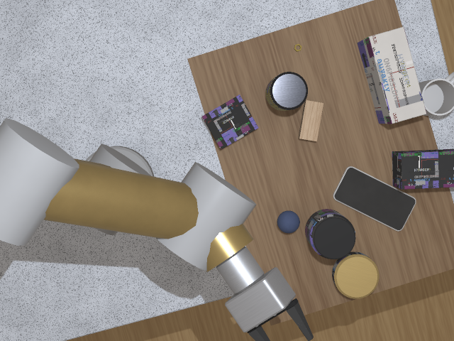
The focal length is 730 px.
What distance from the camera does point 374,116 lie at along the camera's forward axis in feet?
4.576

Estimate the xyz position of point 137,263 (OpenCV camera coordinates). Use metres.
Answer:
(-0.171, 0.178, 1.410)

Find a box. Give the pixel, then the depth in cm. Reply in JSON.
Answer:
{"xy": [391, 77], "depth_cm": 128.5}

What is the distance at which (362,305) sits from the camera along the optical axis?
2048 millimetres

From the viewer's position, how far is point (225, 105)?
1363mm

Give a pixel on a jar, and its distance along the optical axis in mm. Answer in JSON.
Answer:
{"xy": [330, 234], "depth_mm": 1307}

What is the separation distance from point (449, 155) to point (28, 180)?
786 mm

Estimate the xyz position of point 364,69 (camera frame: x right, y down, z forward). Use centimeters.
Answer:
(26.0, -18.9, 138.3)

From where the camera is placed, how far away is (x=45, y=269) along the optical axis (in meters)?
1.408

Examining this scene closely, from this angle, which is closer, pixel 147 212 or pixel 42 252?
pixel 147 212

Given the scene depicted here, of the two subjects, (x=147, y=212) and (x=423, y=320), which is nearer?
(x=147, y=212)

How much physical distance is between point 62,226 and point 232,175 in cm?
33.9

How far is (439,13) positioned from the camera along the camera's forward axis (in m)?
1.995

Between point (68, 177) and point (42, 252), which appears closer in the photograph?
point (68, 177)

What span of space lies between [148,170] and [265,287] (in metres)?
0.421

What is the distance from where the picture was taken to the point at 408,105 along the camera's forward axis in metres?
1.289

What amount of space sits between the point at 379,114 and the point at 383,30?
15.9 centimetres

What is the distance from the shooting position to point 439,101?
1391 millimetres

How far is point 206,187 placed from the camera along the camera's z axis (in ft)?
3.374
